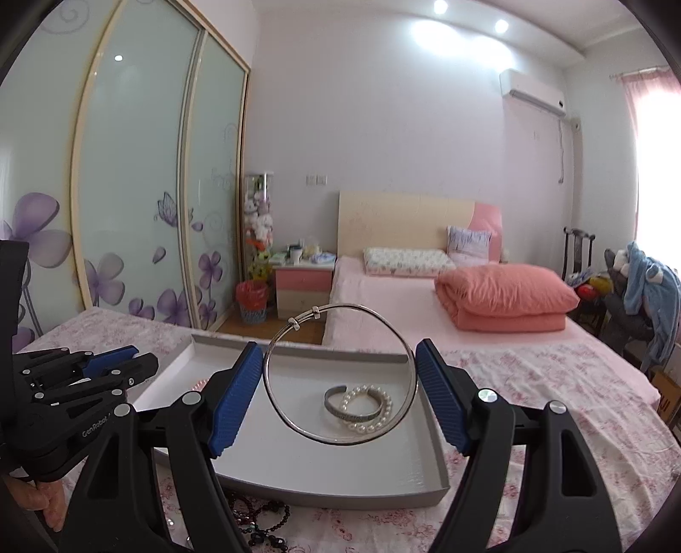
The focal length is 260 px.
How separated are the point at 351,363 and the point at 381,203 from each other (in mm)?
1905

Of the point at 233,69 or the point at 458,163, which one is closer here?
the point at 233,69

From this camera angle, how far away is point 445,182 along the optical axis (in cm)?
205.6

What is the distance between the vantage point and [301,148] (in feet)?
6.67

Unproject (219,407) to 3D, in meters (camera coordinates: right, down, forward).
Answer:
(-0.038, 0.042, 0.069)

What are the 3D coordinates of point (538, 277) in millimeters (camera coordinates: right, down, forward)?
(981, 5, 1028)

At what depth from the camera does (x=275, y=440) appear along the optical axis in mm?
221

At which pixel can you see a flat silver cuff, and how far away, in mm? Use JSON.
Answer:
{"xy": [341, 403], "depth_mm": 275}

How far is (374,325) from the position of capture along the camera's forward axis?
1.12 m

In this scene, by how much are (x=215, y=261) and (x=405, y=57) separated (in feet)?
8.04

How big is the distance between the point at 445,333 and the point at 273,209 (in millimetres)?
1741

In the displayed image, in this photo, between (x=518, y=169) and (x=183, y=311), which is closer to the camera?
(x=183, y=311)

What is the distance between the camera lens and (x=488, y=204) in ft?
6.73

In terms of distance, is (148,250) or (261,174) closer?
(148,250)

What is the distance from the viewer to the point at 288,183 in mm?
2118

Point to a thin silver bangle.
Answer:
(273, 400)

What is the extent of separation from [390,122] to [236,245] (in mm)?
1712

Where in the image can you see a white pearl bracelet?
(388, 404)

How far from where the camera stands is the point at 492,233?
2037mm

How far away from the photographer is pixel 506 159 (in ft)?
6.38
